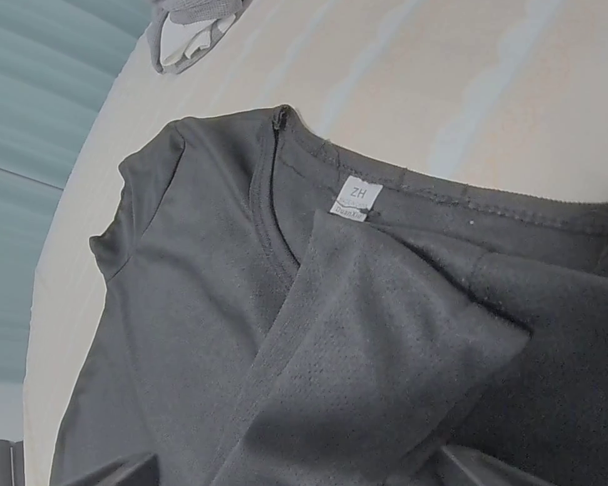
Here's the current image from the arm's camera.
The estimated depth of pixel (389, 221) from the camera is 12.8 cm.
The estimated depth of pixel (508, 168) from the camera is 10.4 cm.
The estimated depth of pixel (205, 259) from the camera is 20.1 cm.
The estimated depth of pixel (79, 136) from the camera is 128.0 cm.
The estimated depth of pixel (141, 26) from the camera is 118.7 cm.
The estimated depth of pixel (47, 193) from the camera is 132.4 cm.
